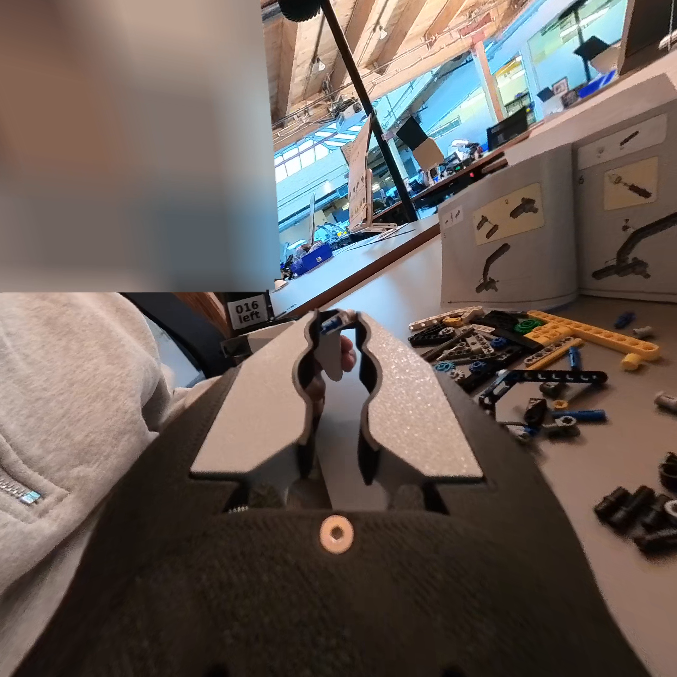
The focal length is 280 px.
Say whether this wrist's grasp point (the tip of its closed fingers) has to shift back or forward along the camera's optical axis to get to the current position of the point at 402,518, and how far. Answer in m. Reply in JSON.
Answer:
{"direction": "back", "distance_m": 0.100}

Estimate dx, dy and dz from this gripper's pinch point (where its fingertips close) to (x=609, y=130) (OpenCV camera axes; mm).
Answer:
(193, -134, 50)

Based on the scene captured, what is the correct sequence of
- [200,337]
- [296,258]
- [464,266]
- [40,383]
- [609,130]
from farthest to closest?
1. [296,258]
2. [200,337]
3. [464,266]
4. [609,130]
5. [40,383]

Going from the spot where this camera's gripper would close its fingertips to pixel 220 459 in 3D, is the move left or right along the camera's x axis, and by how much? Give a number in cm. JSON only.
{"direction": "left", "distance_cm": 2.7}

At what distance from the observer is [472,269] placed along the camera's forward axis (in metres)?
0.331

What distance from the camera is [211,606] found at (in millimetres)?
42

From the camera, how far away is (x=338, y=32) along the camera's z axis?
1418 mm

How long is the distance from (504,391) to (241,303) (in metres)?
0.243

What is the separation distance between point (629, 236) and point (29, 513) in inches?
16.13

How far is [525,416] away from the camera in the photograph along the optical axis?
0.565 feet

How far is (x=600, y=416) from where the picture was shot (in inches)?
6.09

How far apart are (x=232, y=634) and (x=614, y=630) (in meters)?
0.057

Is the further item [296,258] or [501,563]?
[296,258]

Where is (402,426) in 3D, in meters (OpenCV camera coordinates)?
(0.017, 0.023, 0.074)

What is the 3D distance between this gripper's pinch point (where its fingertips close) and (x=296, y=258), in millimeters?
2083

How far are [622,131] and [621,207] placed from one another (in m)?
0.050

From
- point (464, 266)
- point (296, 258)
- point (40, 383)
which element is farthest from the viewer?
point (296, 258)

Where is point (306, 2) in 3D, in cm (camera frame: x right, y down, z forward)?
(-15.9, -165.6, 140.2)

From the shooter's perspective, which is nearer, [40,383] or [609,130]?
[40,383]

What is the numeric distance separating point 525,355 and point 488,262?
119 mm

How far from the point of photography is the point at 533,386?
0.653 feet

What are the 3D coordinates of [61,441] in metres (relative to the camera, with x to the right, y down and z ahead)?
(-0.168, 0.063, 0.173)

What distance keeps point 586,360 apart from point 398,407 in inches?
7.61

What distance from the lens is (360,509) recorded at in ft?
0.606

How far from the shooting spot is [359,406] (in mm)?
289

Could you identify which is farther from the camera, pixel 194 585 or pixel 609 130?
pixel 609 130

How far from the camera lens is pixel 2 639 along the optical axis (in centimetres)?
11.7
